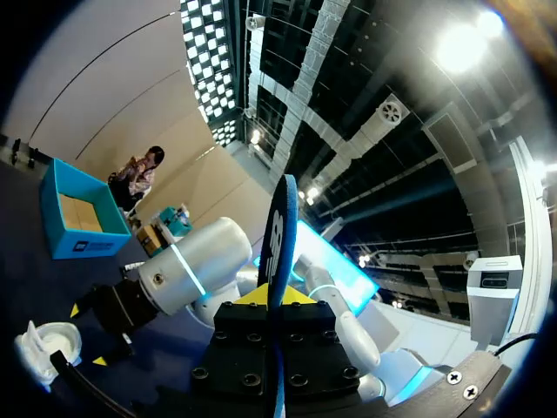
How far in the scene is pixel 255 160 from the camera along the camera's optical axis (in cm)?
865.1

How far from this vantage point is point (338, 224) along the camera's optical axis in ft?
23.930

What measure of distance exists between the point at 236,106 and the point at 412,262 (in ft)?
31.833

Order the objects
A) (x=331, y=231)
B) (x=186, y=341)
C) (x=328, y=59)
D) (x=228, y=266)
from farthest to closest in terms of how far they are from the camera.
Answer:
(x=331, y=231) > (x=328, y=59) > (x=186, y=341) > (x=228, y=266)

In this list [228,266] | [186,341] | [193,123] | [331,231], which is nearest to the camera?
[228,266]

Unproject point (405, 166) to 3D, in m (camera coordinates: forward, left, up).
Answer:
(4.164, -3.622, 1.316)

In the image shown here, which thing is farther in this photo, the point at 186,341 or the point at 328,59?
the point at 328,59

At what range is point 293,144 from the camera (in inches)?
268.39

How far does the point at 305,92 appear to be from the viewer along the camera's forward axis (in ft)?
15.603

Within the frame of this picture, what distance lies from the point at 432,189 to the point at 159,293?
5715 mm

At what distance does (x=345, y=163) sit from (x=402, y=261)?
14.906ft

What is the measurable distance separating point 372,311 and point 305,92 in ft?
19.010

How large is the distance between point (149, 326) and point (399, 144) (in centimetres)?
563.4

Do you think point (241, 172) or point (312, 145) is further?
point (312, 145)

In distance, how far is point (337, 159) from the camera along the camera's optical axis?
18.913ft

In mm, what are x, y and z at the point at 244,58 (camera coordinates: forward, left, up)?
(4749, 1161, 5487)

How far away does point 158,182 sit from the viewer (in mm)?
2315

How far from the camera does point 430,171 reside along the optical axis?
11.685 ft

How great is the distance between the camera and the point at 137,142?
1.655m

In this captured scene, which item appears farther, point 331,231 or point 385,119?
point 331,231

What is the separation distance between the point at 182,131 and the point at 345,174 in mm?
5521

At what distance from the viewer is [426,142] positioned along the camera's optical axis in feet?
10.593

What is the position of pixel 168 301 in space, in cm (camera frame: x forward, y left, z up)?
(21.0, 15.6, -12.7)
